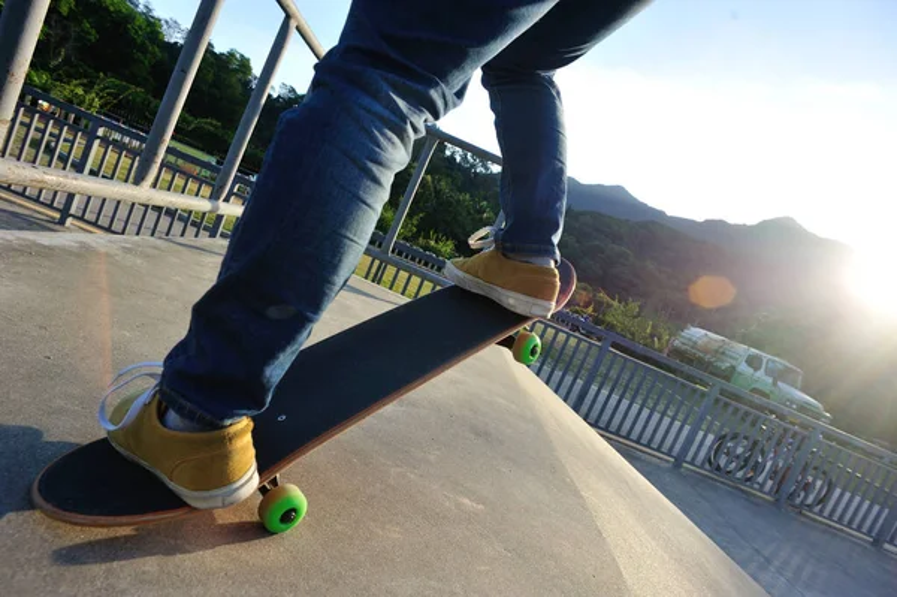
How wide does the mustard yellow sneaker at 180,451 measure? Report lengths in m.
The width across the mustard yellow sneaker at 180,451 works out to 0.105 m.

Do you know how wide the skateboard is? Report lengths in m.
The physical width of the skateboard comes out to 0.168 m.

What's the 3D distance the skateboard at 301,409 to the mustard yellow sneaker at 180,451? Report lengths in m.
The mustard yellow sneaker at 180,451 lies at a distance from the skateboard at 301,409 of about 0.166 m.

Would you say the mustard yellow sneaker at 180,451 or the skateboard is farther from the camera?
Comparing the skateboard and the mustard yellow sneaker at 180,451, the more distant object is the skateboard.

